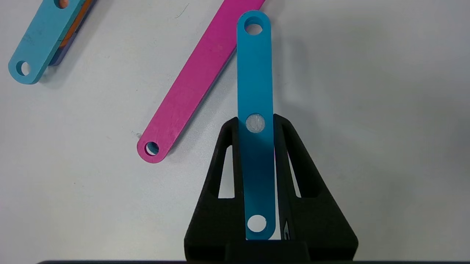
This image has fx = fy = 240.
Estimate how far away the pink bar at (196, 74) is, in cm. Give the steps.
Real size ~ 2.0 cm
Edge pixels: (183, 67), (212, 84)
Apparent size = sqrt((212 - 183)**2 + (84 - 67)**2) = 34 px
Depth = focal length * real size / apparent size = 240 * 2.0 / 34 = 14.1 cm
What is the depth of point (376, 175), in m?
0.16
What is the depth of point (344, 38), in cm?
14.7
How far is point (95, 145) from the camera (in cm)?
16.6
